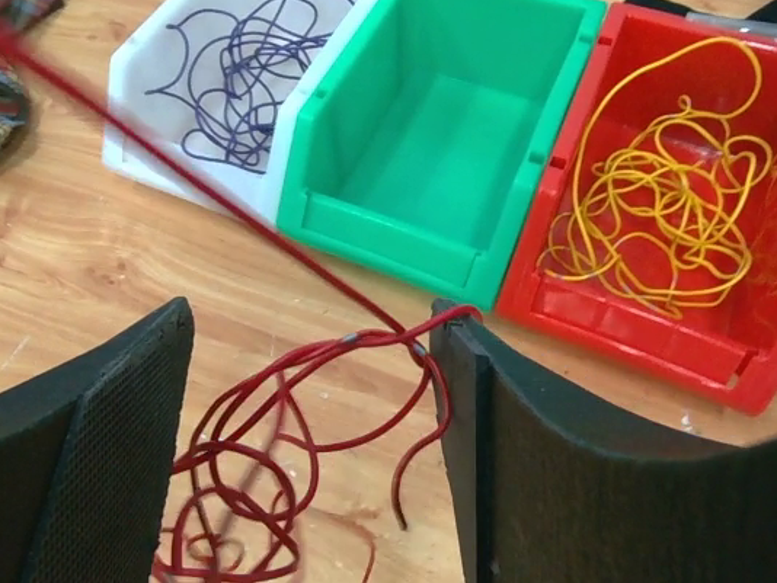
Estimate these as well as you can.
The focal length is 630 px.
**Which way — right or left — should the gripper move to back off from the red bin at (x=658, y=327)?**
left

**Hey, can you tell whether the green bin at (x=381, y=249) is left or right of the gripper in this picture?**
right

